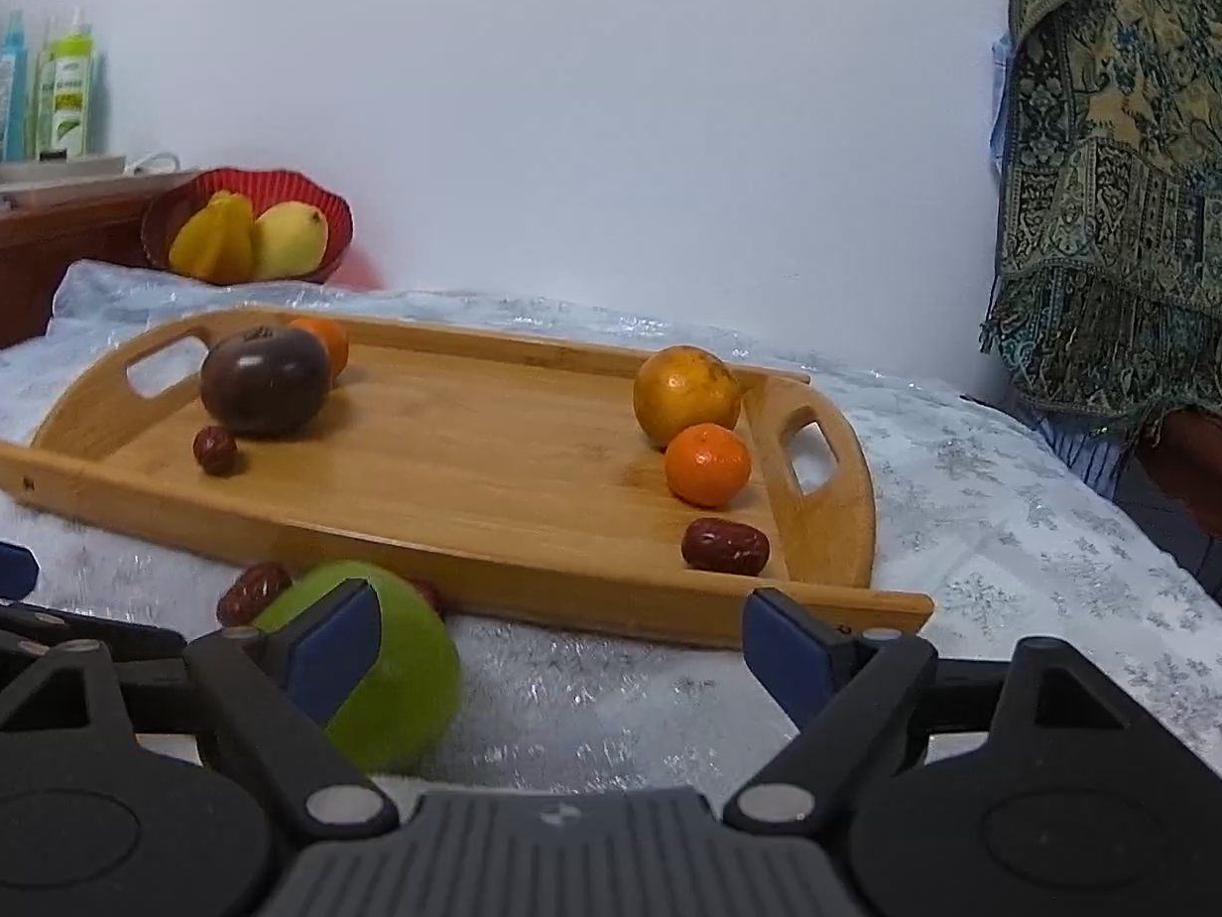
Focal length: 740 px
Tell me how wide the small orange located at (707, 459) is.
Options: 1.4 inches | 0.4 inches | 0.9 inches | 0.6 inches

1.4 inches

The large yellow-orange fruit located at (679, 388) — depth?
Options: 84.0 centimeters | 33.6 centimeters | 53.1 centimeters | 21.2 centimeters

33.6 centimeters

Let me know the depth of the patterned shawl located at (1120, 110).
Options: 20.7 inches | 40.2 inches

20.7 inches

